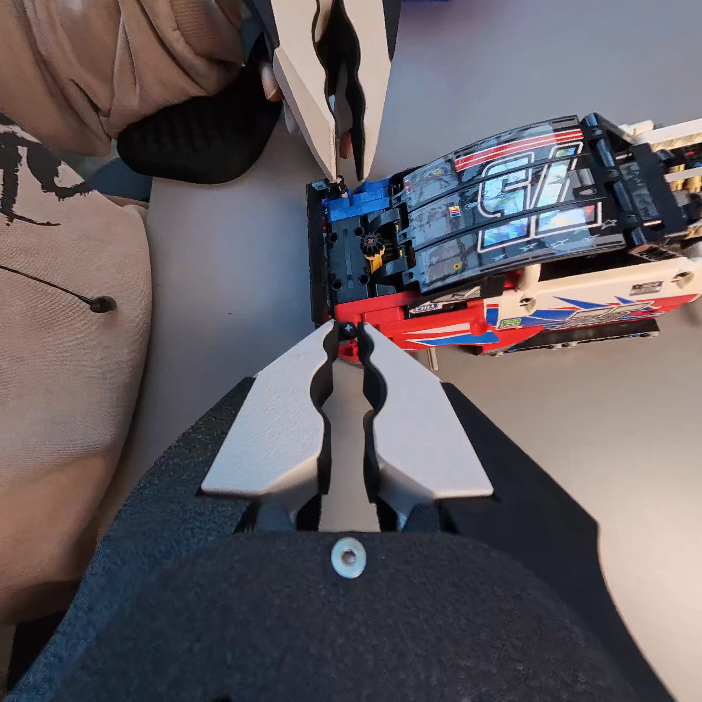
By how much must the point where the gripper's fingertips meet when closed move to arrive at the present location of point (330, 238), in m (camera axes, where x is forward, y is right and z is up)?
(0.029, -0.013, 0.055)

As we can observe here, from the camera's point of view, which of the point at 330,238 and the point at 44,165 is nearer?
the point at 330,238

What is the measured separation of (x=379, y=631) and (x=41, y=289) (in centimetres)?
28.8

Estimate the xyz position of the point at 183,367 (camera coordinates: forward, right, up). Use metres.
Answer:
(0.245, -0.139, -0.014)

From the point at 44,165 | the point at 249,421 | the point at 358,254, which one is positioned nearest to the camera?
the point at 249,421

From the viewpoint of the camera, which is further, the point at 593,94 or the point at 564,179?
the point at 593,94

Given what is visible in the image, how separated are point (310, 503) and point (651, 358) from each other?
22.0 centimetres

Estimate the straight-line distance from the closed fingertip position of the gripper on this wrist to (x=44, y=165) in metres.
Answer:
0.284

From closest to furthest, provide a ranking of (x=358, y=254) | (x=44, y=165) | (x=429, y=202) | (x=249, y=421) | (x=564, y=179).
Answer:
(x=249, y=421) → (x=564, y=179) → (x=429, y=202) → (x=358, y=254) → (x=44, y=165)

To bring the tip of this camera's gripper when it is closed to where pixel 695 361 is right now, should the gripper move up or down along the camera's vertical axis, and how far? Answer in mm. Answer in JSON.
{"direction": "down", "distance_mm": 20}

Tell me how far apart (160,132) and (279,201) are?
15.6 cm

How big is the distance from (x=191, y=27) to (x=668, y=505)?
1.454ft

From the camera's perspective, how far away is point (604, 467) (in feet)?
0.522

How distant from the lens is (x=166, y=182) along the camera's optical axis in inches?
12.04

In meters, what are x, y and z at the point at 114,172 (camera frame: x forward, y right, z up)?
(0.366, -0.294, 0.222)

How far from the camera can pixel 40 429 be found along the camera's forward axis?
0.187m

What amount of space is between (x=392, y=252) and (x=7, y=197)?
0.892 ft

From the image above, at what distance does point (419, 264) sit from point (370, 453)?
0.352ft

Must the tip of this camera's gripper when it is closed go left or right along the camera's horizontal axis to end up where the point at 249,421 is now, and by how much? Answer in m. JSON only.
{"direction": "left", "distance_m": 0.027}

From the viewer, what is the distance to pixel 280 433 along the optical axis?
0.252 ft

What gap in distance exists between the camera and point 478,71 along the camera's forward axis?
0.244 metres

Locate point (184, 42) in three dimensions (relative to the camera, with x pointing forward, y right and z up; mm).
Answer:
(238, -135, 250)

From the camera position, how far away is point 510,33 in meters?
0.245

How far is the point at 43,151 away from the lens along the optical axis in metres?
0.233

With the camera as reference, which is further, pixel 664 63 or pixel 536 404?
pixel 664 63

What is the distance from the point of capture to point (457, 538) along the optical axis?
0.052 meters

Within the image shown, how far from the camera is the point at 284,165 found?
0.891 feet
